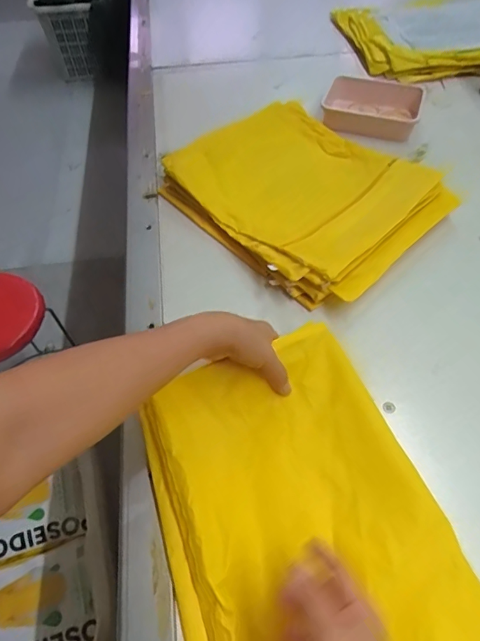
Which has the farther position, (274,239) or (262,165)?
(262,165)

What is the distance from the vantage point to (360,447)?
0.47m

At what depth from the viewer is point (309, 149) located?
76.5cm

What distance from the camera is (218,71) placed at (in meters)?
1.01

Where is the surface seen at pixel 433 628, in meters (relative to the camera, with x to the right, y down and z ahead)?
(0.155, 0.246, 0.362)

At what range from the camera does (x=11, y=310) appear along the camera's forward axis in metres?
1.07

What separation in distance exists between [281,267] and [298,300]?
0.05 meters

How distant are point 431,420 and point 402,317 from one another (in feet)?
0.46

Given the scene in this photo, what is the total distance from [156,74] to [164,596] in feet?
3.17

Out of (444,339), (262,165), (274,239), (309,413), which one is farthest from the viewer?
(262,165)

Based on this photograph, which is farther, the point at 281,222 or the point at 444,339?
the point at 281,222

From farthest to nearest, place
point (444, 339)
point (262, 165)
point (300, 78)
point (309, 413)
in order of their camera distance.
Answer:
point (300, 78), point (262, 165), point (444, 339), point (309, 413)

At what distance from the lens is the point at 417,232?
629 mm

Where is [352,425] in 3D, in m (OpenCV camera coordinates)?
(0.119, 0.110, 0.477)

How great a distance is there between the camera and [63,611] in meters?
0.97

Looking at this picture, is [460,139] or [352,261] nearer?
[352,261]

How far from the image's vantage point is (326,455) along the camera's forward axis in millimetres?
463

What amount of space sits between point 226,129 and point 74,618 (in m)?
1.04

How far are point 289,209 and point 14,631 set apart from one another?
1012mm

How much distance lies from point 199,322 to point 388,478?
0.797 ft

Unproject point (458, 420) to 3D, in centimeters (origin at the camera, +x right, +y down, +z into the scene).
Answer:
(24.7, 11.3, 51.1)

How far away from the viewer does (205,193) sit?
2.293 feet

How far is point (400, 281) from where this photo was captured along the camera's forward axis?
0.62 metres
